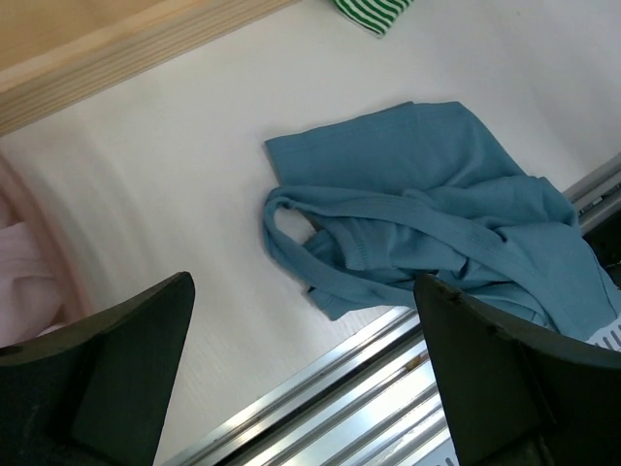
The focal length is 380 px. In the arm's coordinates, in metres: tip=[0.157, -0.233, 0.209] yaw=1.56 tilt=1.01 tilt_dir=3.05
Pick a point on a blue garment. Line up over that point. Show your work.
Blue garment: at (410, 189)
Spot straight below the gripper: (282, 287)
Error right in the picture ≈ 0.112 m
Error up in the picture ≈ 0.088 m
Picture right, in the arm's axes = (cos(yaw), sin(yaw)) = (cos(1.56), sin(1.56)) = (0.011, 1.000)
Picture up, in the arm's axes = (-sin(yaw), cos(yaw)) = (-1.000, 0.011)
Move = error right × picture right + error up × picture up = 0.112 × (0.011, 1.000) + 0.088 × (-1.000, 0.011) = (-0.087, 0.113) m
Goal = tip + move = (0.157, -0.233) + (-0.087, 0.113) = (0.070, -0.120) m
Length of the move = √((-0.087)² + 0.113²) = 0.143 m
Lined up before moving (within 0.02 m)? 0.143 ≥ 0.02, so no
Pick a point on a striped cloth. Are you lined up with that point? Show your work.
Striped cloth: at (375, 15)
Spot straight below the gripper: (282, 287)
Error right in the picture ≈ 0.089 m
Error up in the picture ≈ 0.277 m
Picture right, in the arm's axes = (cos(yaw), sin(yaw)) = (cos(1.56), sin(1.56)) = (0.011, 1.000)
Picture up, in the arm's axes = (-sin(yaw), cos(yaw)) = (-1.000, 0.011)
Move = error right × picture right + error up × picture up = 0.089 × (0.011, 1.000) + 0.277 × (-1.000, 0.011) = (-0.276, 0.092) m
Goal = tip + move = (0.157, -0.233) + (-0.276, 0.092) = (-0.119, -0.141) m
Length of the move = √((-0.276)² + 0.092²) = 0.291 m
Lined up (within 0.02 m)? 0.291 ≥ 0.02, so no
